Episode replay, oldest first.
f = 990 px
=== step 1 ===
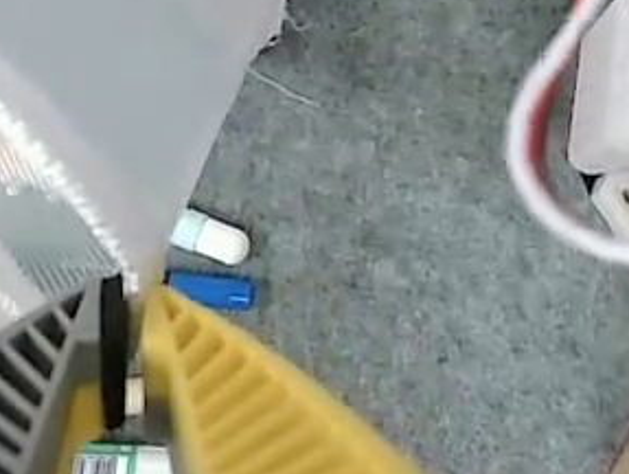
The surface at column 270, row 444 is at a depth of 4.0 inches.
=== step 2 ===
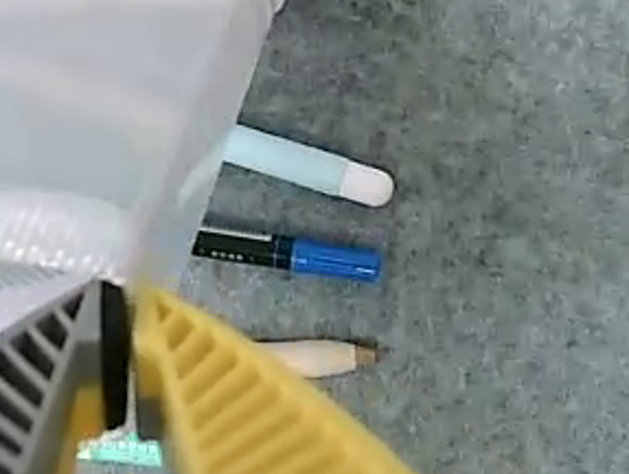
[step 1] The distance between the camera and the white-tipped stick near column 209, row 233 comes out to 11.6 inches.
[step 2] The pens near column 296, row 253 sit 11.7 inches from the camera.
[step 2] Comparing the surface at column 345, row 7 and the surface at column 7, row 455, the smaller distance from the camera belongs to the surface at column 7, row 455.
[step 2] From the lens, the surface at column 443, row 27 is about 12.1 inches away.
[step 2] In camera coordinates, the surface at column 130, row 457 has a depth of 11.8 inches.
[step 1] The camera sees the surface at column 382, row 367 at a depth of 11.8 inches.
